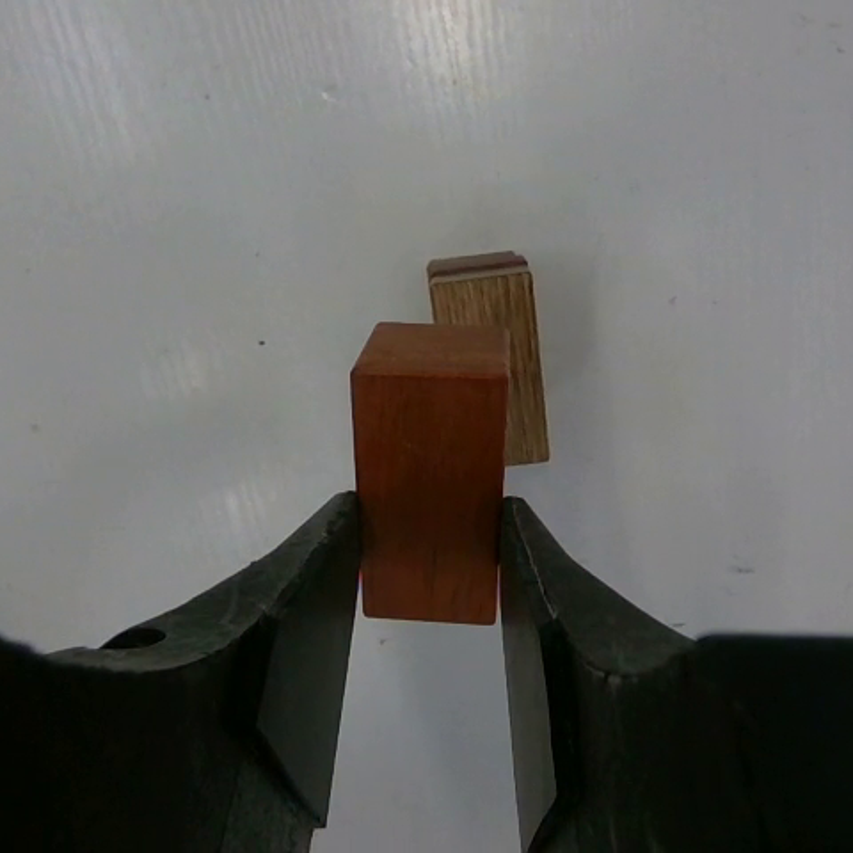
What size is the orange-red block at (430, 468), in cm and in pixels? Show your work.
True span ≈ 6.6 cm
Endpoints: (430, 326), (430, 619)
Span in the image = 619 - 326 = 293 px
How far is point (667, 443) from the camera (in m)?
0.263
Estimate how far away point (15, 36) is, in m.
0.219
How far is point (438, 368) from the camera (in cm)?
13.5
